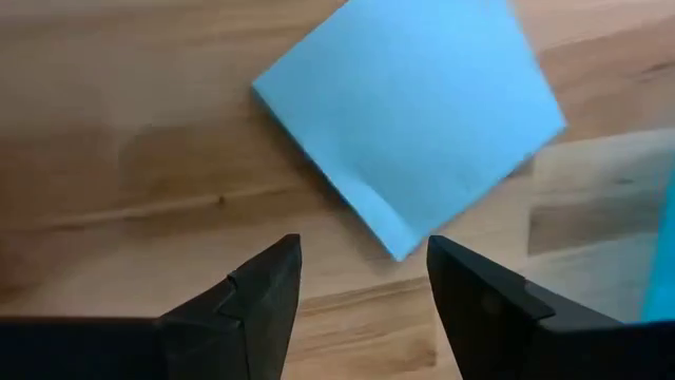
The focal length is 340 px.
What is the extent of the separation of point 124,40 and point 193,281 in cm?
8.3

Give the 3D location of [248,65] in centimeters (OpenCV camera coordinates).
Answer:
(-3.0, -4.1, 11.1)

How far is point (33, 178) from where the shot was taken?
0.108 metres

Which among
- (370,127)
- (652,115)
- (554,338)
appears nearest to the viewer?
(554,338)

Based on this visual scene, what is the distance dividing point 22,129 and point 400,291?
144 millimetres

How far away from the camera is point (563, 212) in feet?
0.492

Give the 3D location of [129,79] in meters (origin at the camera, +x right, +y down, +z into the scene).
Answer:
(-0.066, -0.035, 0.106)

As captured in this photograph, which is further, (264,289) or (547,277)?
(547,277)

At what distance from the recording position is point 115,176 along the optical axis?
112 millimetres

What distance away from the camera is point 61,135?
106mm

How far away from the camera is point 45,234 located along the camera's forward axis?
0.113 m

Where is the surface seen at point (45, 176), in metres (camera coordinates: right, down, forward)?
(-0.094, -0.005, 0.108)

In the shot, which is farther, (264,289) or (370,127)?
(370,127)

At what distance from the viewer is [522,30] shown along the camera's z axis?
0.410 feet

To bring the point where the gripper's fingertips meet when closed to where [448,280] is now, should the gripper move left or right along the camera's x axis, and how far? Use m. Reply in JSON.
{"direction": "right", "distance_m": 0.018}

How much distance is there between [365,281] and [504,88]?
0.092 meters

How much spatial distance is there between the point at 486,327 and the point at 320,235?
0.072m

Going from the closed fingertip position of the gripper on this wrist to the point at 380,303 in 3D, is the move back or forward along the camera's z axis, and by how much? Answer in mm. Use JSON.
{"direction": "forward", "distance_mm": 36}

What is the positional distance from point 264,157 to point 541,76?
108 millimetres

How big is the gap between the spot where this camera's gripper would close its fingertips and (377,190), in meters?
0.027

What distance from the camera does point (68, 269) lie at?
4.62 inches

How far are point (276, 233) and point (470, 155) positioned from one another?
0.079 metres

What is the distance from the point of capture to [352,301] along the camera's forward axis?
0.466 feet

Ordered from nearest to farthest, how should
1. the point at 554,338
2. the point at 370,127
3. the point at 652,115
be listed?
the point at 554,338 < the point at 370,127 < the point at 652,115

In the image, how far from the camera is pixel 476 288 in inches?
2.95

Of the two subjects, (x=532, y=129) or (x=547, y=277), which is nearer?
(x=532, y=129)

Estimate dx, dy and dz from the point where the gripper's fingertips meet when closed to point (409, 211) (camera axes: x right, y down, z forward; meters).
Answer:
(0.017, -0.012, 0.022)
